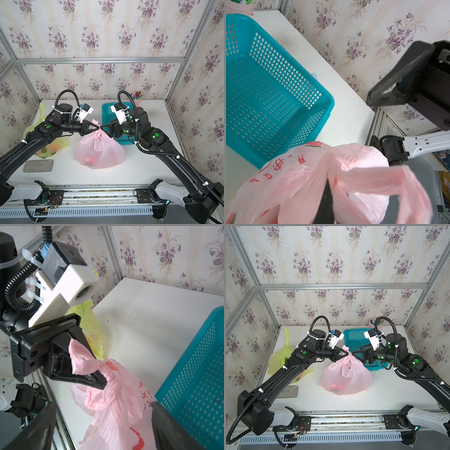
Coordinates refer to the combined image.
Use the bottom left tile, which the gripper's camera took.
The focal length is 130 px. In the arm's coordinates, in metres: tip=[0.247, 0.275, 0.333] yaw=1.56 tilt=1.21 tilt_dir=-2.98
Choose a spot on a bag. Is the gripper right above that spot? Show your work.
Bag: pixel (115, 400)
Spot straight below the gripper: (153, 440)
Error right in the picture: about -0.007 m
Error up in the picture: about 0.020 m
Picture right, in the arm's axes = (cos(yaw), sin(yaw)) = (cos(1.56), sin(1.56)) = (0.011, 1.000)
Picture up, in the arm's axes = (-sin(yaw), cos(yaw)) = (-1.000, 0.011)
Move = error right * picture right + error up * picture up = -0.007 * (0.011, 1.000) + 0.020 * (-1.000, 0.011) = (-0.020, -0.007) m
New position = tip + move = (0.247, 0.275) + (-0.020, -0.007) = (0.227, 0.268) m
Distance to move = sqrt((-0.020)^2 + (-0.007)^2) = 0.021 m
Lined up (within 0.02 m)? 0.021 >= 0.02, so no
